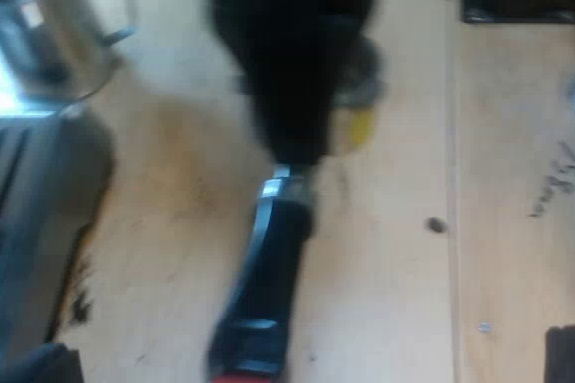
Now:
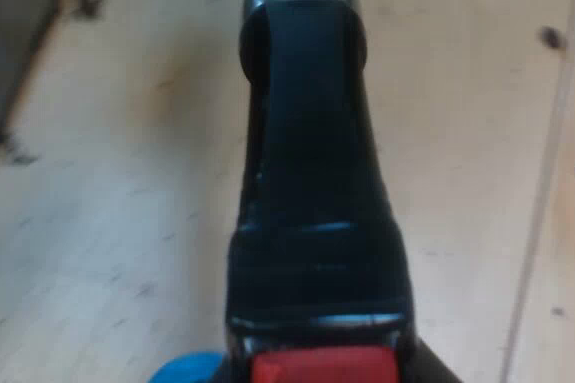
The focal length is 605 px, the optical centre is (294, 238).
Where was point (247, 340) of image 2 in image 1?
moved
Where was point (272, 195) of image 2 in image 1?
moved
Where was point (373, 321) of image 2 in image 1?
moved
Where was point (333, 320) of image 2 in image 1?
moved
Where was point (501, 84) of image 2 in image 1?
[400, 274]
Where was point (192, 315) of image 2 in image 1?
out of view
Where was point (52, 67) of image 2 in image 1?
hidden
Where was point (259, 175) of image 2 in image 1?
moved
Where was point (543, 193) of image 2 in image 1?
[456, 354]
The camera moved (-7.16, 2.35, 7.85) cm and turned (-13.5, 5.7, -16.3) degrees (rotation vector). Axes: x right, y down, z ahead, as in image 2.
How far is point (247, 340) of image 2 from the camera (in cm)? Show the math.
Match in image 1: it moved, so can't triangulate
Estimated depth ≈ 8.7 cm
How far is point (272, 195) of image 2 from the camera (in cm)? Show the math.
Match in image 1: it moved, so can't triangulate
Estimated depth ≈ 9.9 cm
